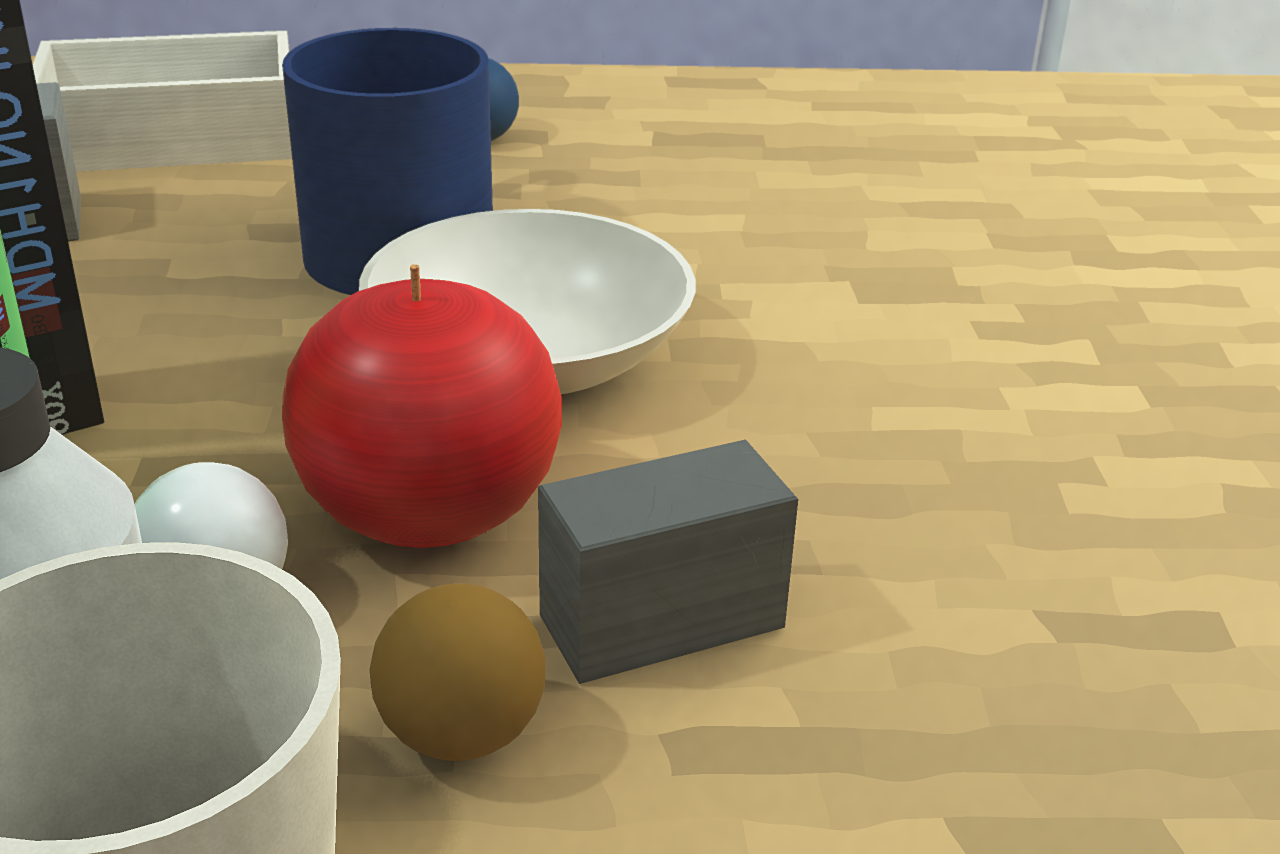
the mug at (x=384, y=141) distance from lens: 21.0 inches
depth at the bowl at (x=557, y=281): 22.2 inches
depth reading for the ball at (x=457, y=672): 13.5 inches
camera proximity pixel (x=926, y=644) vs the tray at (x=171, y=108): pixel (x=926, y=644)
